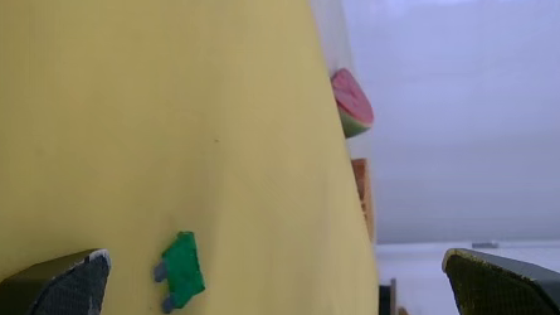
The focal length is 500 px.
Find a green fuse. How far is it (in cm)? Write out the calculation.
Location: (178, 266)
Edge pixels: (171, 244), (184, 306)
Size in pixels = sqrt((184 - 171)^2 + (306 - 244)^2) = 63 px
True size: about 1.8 cm
Depth = focal length * true size / size in pixels = 500 * 1.8 / 63 = 14.3 cm
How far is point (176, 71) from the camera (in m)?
0.14
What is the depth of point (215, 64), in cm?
17.3
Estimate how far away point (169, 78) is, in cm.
13.9
